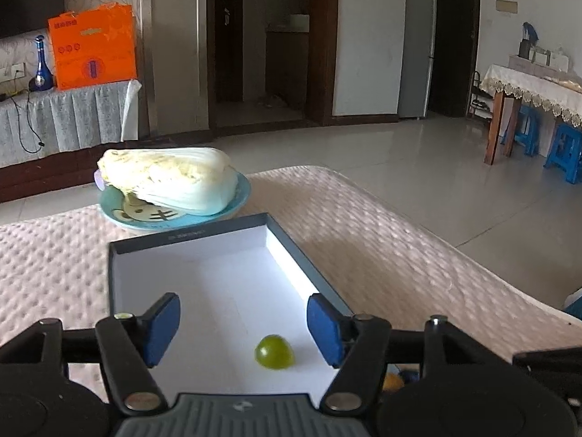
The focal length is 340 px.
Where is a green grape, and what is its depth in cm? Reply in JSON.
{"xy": [275, 352], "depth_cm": 23.7}
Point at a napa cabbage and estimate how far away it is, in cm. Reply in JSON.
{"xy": [172, 179], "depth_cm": 40.3}
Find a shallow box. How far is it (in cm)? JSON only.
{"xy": [291, 250], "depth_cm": 32.5}
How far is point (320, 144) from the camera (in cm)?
228.8
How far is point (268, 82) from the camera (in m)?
3.397
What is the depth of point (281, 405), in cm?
5.7
